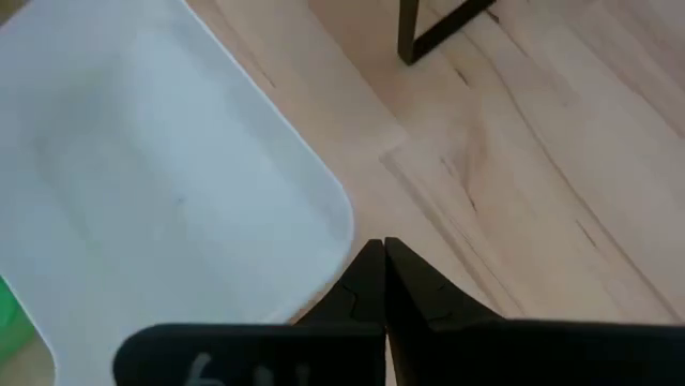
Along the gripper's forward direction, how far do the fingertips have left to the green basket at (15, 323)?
66 millimetres
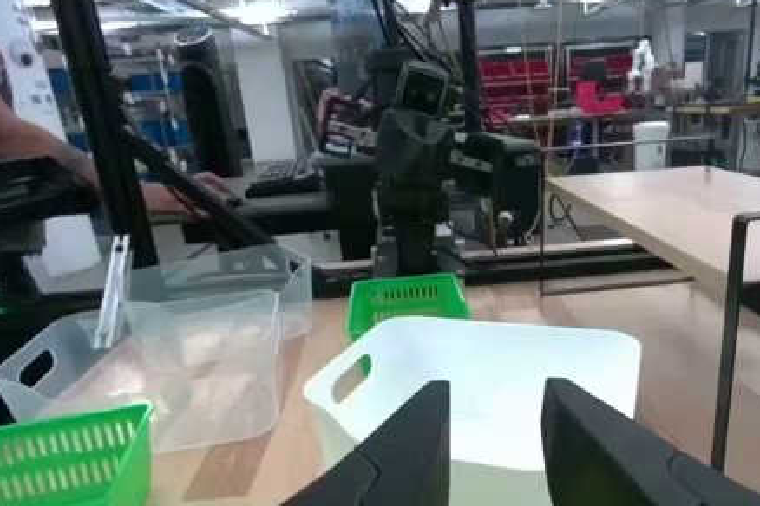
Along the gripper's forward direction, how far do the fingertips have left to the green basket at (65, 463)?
217 millimetres
